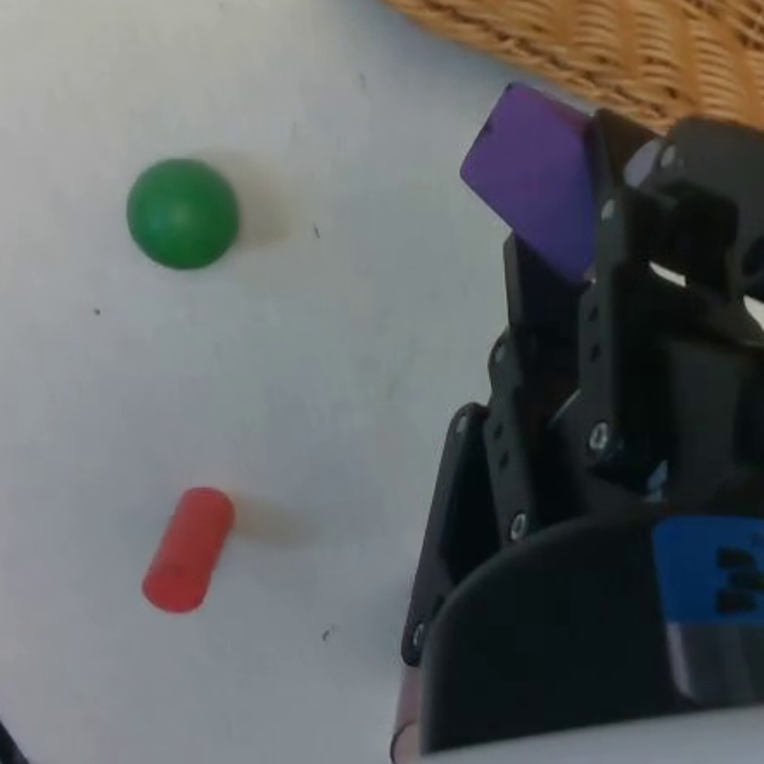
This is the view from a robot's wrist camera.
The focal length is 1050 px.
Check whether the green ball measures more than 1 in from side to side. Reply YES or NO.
YES.

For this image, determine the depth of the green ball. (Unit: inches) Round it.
16 in.

